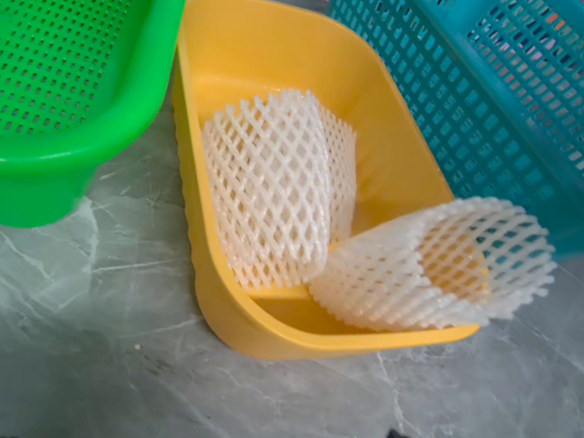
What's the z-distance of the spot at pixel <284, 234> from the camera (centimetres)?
Approximately 18.4 cm.
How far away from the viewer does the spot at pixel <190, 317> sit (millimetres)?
That's 204 mm.
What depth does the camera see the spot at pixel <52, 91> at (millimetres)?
Looks like 235 mm.
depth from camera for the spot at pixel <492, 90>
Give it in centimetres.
Depth: 26.3 cm.
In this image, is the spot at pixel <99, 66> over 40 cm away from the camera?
No.
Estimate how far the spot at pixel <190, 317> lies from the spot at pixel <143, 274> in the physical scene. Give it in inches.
Straight line: 1.4 in.
